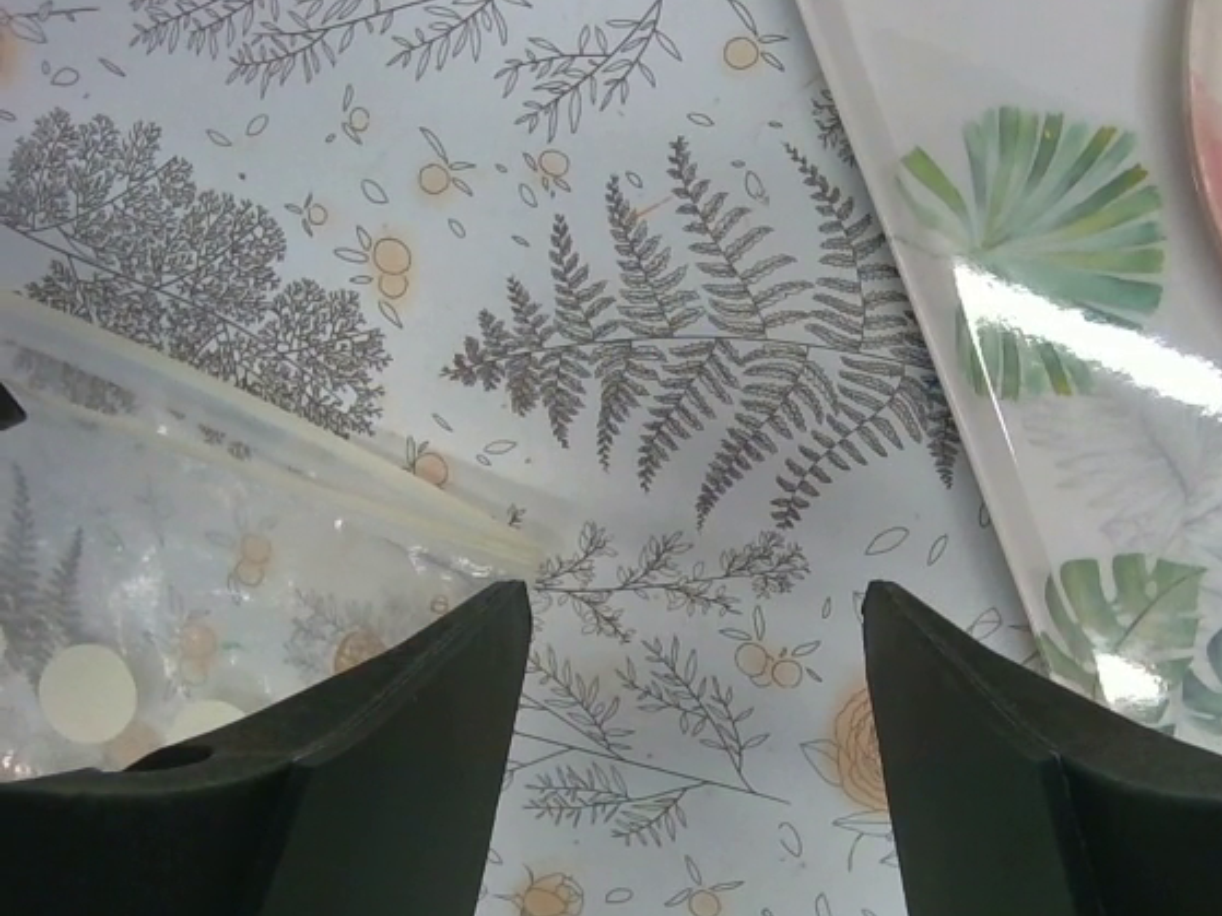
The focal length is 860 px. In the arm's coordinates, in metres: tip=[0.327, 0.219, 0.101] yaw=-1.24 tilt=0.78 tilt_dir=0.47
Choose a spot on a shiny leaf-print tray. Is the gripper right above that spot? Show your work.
Shiny leaf-print tray: at (1196, 517)
Going straight down, the gripper lands at: (740, 530)
Error right in the image ≈ 0.115 m
Error up in the image ≈ 0.007 m
Image right, in the arm's axes = (cos(yaw), sin(yaw)) = (cos(-1.24), sin(-1.24)) = (0.325, -0.946)
Image up, in the arm's axes = (-sin(yaw), cos(yaw)) = (0.946, 0.325)
Move = error right · image right + error up · image up = 0.115 · (0.325, -0.946) + 0.007 · (0.946, 0.325) = (0.044, -0.107) m
Target = tip + move = (0.327, 0.219) + (0.044, -0.107) = (0.371, 0.112) m
Distance to move = √(0.044² + (-0.107)²) = 0.116 m
Lined up (within 0.02 m)? 0.116 ≥ 0.02, so no
